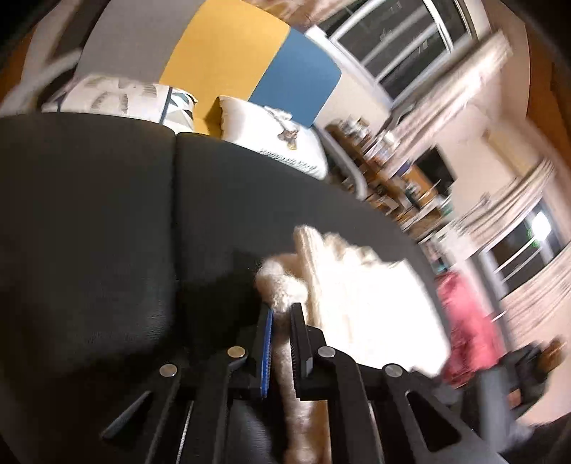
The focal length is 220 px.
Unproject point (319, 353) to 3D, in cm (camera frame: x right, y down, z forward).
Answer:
(1.4, 4.8, 7.7)

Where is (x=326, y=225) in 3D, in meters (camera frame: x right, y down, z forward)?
(0.075, -0.011, 0.398)

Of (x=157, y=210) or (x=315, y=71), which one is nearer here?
(x=157, y=210)

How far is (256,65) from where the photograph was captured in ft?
2.365

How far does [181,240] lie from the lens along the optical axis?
203 millimetres

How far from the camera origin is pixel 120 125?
24.0 cm

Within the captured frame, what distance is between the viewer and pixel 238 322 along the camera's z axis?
18.5 cm

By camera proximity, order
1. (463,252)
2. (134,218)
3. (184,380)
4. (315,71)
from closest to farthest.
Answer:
(184,380) < (134,218) < (315,71) < (463,252)

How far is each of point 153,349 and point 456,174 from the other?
3.278 metres

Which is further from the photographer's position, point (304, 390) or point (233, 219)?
point (233, 219)

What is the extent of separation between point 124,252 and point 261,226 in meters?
0.173

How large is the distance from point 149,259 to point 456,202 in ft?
10.917

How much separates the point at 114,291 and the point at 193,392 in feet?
0.432

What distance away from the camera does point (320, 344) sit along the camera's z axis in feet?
0.286

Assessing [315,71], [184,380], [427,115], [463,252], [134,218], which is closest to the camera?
[184,380]

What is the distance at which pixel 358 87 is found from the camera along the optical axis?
1233mm

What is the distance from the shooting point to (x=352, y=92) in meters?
1.252

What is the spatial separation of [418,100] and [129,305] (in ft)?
6.779

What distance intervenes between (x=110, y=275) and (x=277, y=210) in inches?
9.67

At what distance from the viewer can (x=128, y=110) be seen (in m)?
0.411

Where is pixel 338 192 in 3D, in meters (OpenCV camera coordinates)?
(0.137, -0.104, 0.559)

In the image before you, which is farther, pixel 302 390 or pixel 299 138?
pixel 299 138

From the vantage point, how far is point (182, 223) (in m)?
0.216
